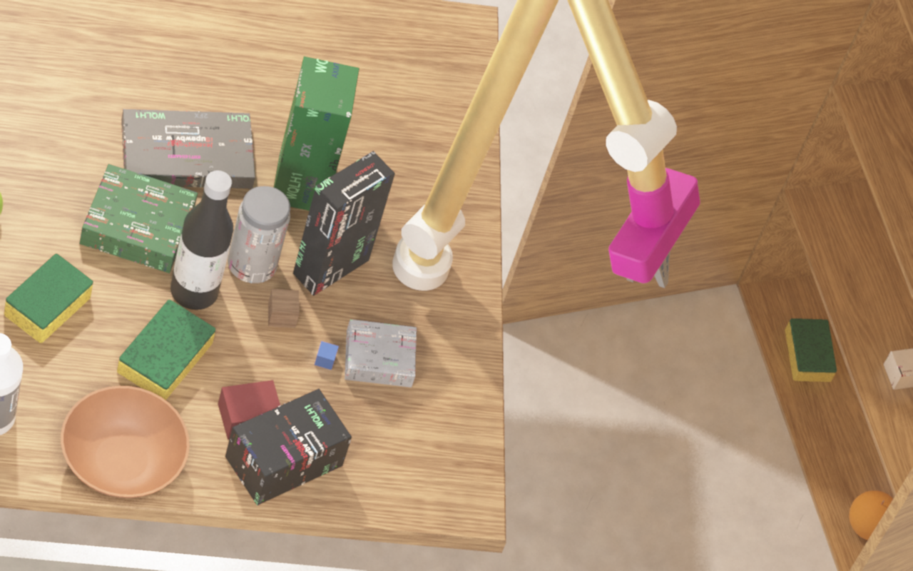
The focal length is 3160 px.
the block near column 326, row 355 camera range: 3.8 m.
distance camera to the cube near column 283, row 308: 3.8 m.
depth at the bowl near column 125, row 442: 3.7 m.
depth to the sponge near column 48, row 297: 3.8 m.
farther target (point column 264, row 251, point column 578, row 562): Point column 578, row 562.
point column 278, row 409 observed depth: 3.7 m.
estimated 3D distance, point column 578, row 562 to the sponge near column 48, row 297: 1.1 m.
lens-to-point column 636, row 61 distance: 4.3 m.
